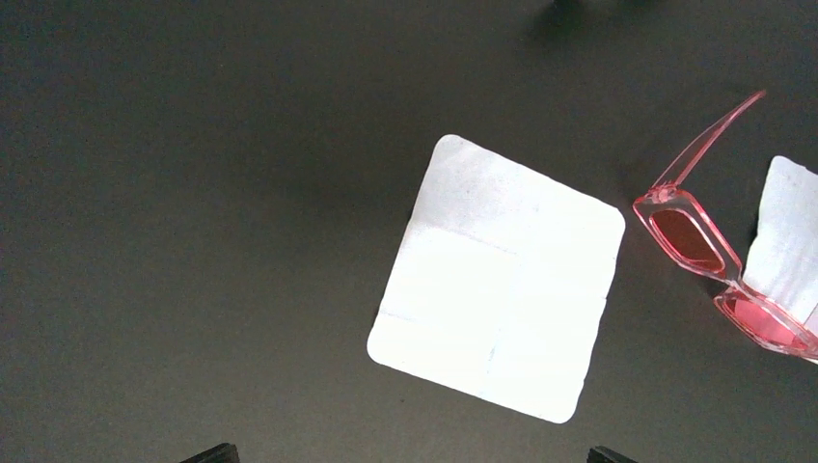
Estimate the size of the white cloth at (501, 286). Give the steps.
Actual size: about 13.7 cm
Endpoints: (465, 392), (540, 175)
Size in the image = sqrt((540 - 465)^2 + (392 - 175)^2) = 230 px
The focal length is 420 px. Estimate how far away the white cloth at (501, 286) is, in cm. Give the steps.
Depth = focal length * actual size / size in the image = 420 * 13.7 / 230 = 25.0 cm
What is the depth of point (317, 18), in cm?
23.9
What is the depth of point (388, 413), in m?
0.227
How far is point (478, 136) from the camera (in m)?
0.254
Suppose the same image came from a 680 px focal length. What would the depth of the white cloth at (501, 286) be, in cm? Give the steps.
Depth = focal length * actual size / size in the image = 680 * 13.7 / 230 = 40.5 cm
